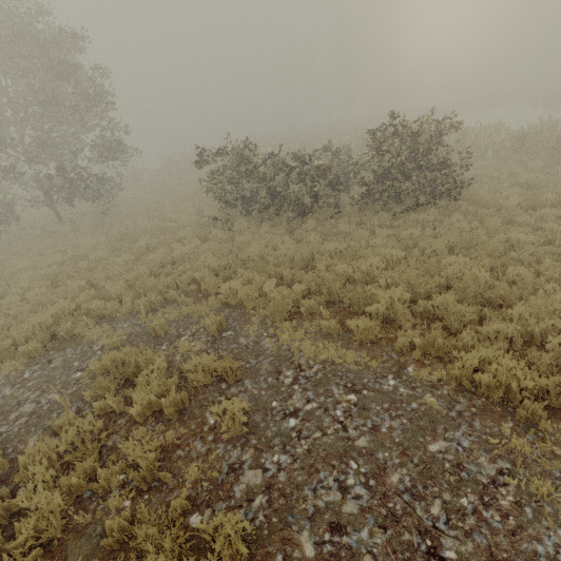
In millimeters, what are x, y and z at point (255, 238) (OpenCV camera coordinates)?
(-904, -1541, 12407)

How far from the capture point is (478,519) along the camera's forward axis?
375 centimetres

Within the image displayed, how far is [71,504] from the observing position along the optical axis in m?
4.75

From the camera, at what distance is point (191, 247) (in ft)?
41.9

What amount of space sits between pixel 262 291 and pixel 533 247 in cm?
716

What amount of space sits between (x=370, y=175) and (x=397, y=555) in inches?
420

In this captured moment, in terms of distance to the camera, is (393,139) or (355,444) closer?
(355,444)

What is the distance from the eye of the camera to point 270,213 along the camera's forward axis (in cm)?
1509

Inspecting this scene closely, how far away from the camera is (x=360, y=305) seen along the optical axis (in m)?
7.58

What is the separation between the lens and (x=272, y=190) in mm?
14212

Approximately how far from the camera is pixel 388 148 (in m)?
11.9

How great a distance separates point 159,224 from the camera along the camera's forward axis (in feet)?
53.4

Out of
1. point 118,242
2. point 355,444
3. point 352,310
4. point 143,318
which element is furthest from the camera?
point 118,242

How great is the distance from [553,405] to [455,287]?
11.0ft

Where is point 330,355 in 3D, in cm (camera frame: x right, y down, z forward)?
(96, 144, 647)

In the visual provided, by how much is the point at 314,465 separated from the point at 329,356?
2126 mm

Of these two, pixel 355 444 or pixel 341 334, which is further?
pixel 341 334

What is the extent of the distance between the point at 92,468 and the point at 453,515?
4.90m

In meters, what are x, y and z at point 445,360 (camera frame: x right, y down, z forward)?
(2.92, 1.40, 5.94)

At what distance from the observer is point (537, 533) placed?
3.55m

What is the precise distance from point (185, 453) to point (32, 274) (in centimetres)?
1123

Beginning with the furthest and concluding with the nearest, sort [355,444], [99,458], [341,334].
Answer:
[341,334], [99,458], [355,444]
